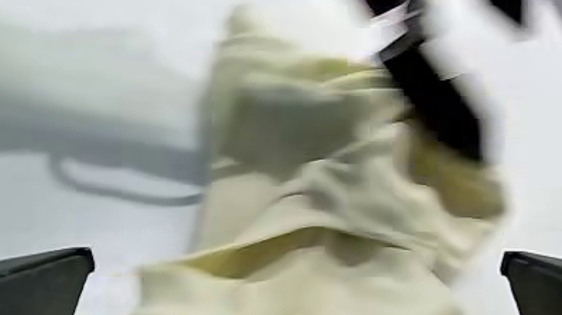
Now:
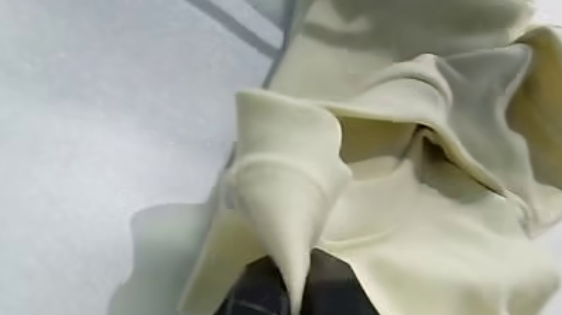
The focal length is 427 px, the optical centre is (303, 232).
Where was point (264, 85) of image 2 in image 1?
[194, 231]
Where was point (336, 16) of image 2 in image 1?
[236, 160]
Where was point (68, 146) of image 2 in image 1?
out of view
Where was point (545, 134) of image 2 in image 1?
[451, 182]
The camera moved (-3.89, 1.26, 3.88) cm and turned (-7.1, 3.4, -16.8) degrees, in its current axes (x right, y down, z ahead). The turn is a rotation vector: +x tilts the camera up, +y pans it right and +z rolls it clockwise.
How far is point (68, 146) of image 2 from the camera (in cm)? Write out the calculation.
In image 1: out of view, so can't triangulate
Estimated depth ≈ 10.5 cm
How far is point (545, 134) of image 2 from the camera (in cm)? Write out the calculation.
In image 1: (451, 182)
Lens distortion: small
Corrected for the turn = (451, 182) rotated by (7.1, -3.4, 16.8) degrees = (441, 171)
Disparity in x = 441 - 545 = -104 px
Pixels from centre = 441 - 303 = 138 px
Depth = (focal length · move right - pixels from centre · move ahead) / disparity = (427 · (-3.89) - 138 · 3.88) / (-104) = (-1661.03 - 535.44) / (-104) = -2196.47 / (-104) = 21.1 cm
